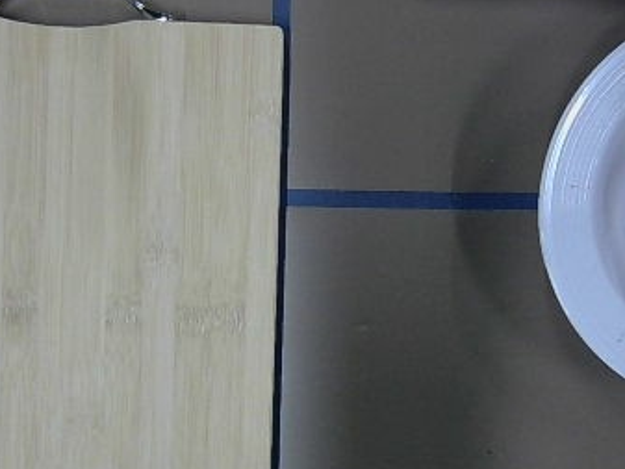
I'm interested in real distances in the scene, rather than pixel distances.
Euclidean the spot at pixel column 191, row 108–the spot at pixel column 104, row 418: 7.0 in
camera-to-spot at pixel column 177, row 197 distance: 18.5 in
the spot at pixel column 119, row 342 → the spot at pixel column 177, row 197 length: 3.4 in
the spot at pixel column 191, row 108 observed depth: 18.4 in
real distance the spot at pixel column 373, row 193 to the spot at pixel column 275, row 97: 3.1 in
